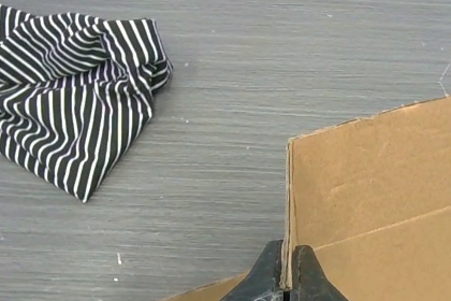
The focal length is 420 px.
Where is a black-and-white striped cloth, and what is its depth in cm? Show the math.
Pixel: (54, 90)
Endpoints: (30, 170), (61, 14)
Size in pixels = sqrt((61 - 30)**2 + (170 - 14)**2) = 159 px
Actual size ~ 14.0 cm
Distance from the camera = focal length * actual size / size in pixels = 420 * 14.0 / 159 = 37.0 cm
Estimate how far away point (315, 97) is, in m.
0.43
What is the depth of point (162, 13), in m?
0.47
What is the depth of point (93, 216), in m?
0.36
